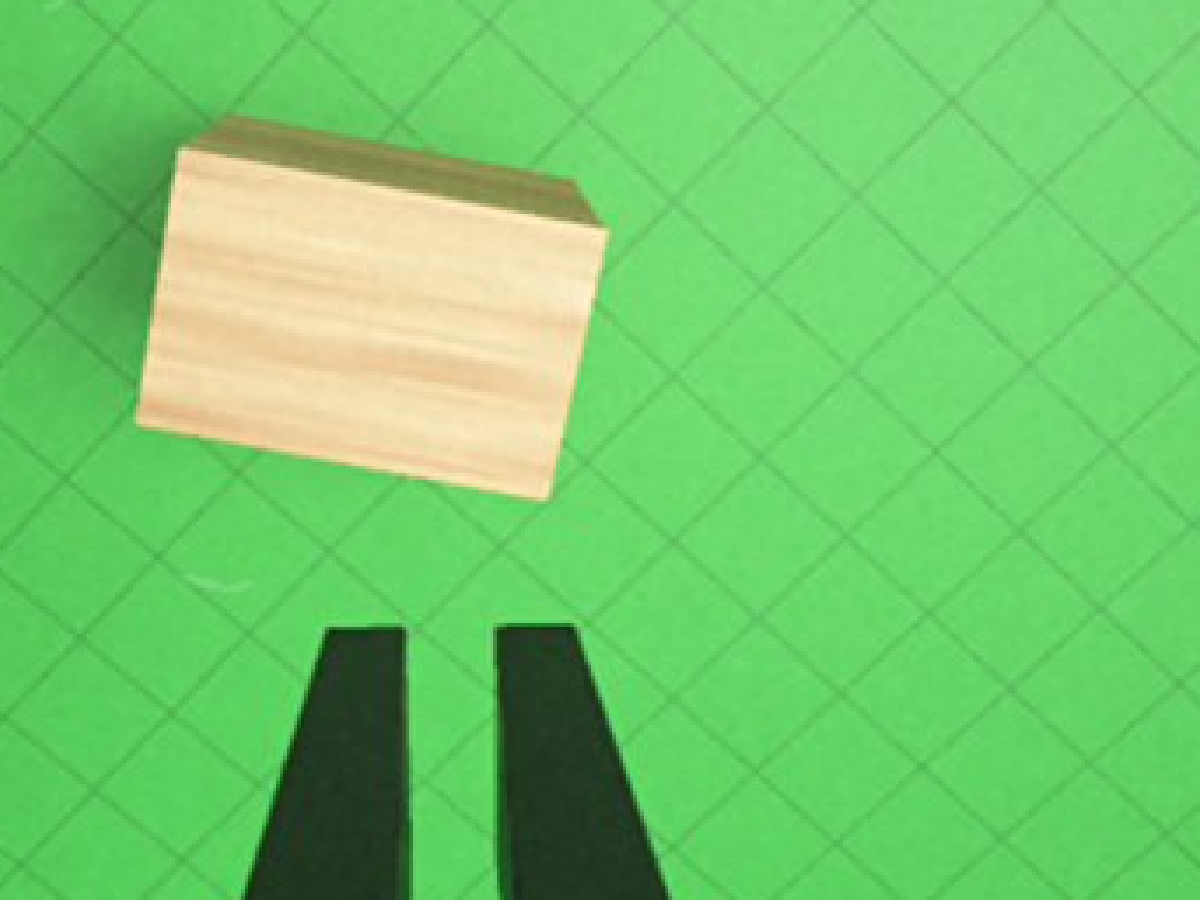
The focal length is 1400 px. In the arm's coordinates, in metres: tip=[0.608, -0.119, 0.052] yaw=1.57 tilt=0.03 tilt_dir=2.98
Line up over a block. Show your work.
Block: pixel (372, 302)
Where the gripper would land: (441, 316)
Error right in the image ≈ -0.010 m
Error up in the image ≈ 0.002 m
Image right, in the arm's axes = (cos(yaw), sin(yaw)) = (cos(1.57), sin(1.57)) = (0.001, 1.000)
Image up, in the arm's axes = (-sin(yaw), cos(yaw)) = (-1.000, 0.001)
Move = error right × image right + error up × image up = -0.010 × (0.001, 1.000) + 0.002 × (-1.000, 0.001) = (-0.002, -0.010) m
Goal = tip + move = (0.608, -0.119) + (-0.002, -0.010) = (0.606, -0.129) m
Length of the move = √((-0.002)² + (-0.010)²) = 0.010 m
Lined up to begin with (within 0.02 m)? 0.010 < 0.02, so yes
